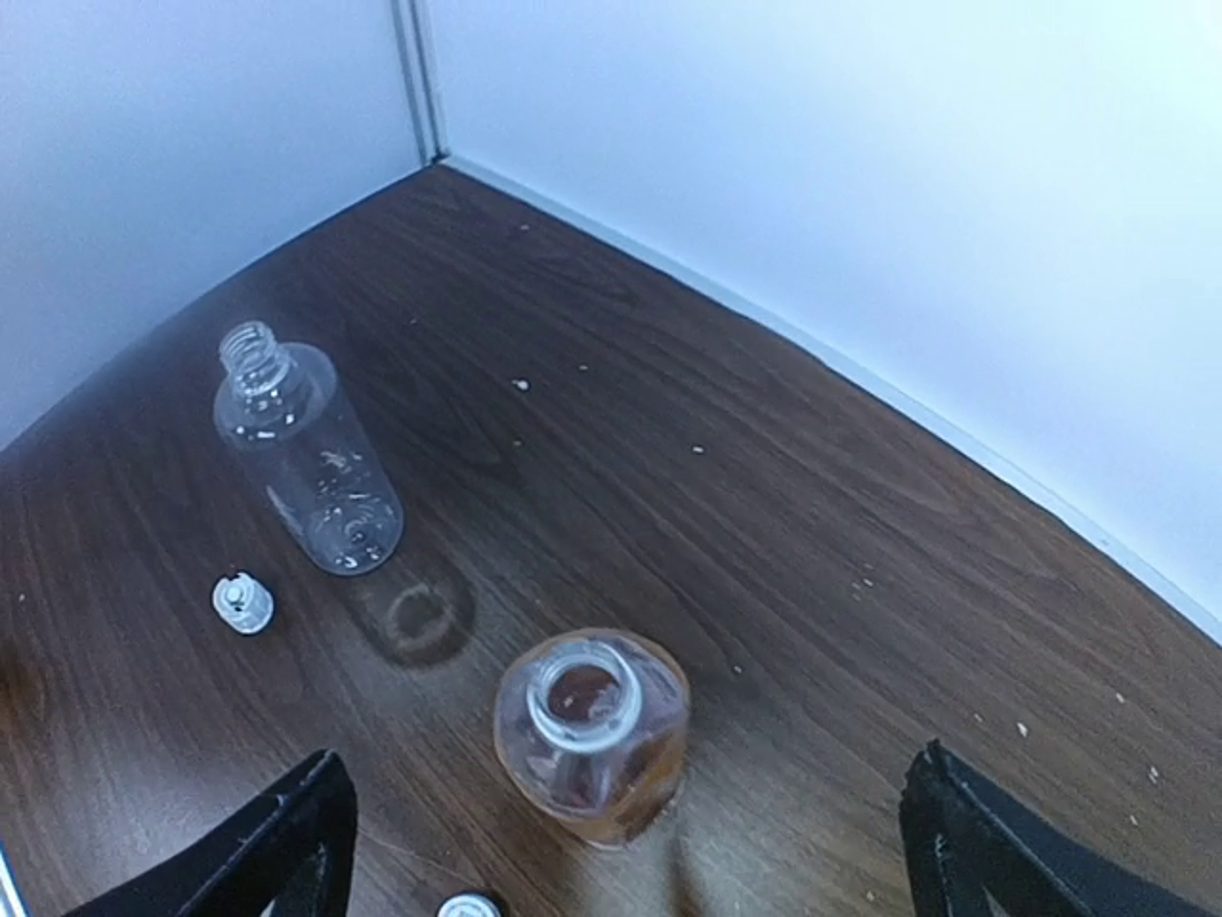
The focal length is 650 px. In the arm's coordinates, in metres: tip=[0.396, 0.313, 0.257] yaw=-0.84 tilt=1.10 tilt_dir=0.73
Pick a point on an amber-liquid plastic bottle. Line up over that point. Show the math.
Amber-liquid plastic bottle: at (592, 707)
Going straight down, the gripper lands at: (632, 871)
Gap right in the picture ~ -0.011 m
Gap up in the picture ~ 0.037 m
Picture right, in the arm's axes = (cos(yaw), sin(yaw)) = (cos(-0.84), sin(-0.84)) = (0.667, -0.745)
Picture up, in the arm's axes = (-sin(yaw), cos(yaw)) = (0.745, 0.667)
Move = gap right * picture right + gap up * picture up = -0.011 * (0.667, -0.745) + 0.037 * (0.745, 0.667) = (0.020, 0.033) m
New position = tip + move = (0.396, 0.313) + (0.020, 0.033) = (0.416, 0.346) m
Length of the move = sqrt(0.020**2 + 0.033**2) = 0.039 m
Lined up to begin with (within 0.02 m)? 0.039 >= 0.02, so no
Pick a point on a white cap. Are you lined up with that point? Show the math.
White cap: at (243, 602)
Going straight down, the gripper lands at: (632, 871)
Gap right in the picture ~ -0.233 m
Gap up in the picture ~ 0.132 m
Picture right, in the arm's axes = (cos(yaw), sin(yaw)) = (cos(-0.84), sin(-0.84)) = (0.667, -0.745)
Picture up, in the arm's axes = (-sin(yaw), cos(yaw)) = (0.745, 0.667)
Move = gap right * picture right + gap up * picture up = -0.233 * (0.667, -0.745) + 0.132 * (0.745, 0.667) = (-0.057, 0.262) m
New position = tip + move = (0.396, 0.313) + (-0.057, 0.262) = (0.339, 0.575) m
Length of the move = sqrt((-0.057)**2 + 0.262**2) = 0.268 m
Lined up (within 0.02 m)? 0.268 >= 0.02, so no
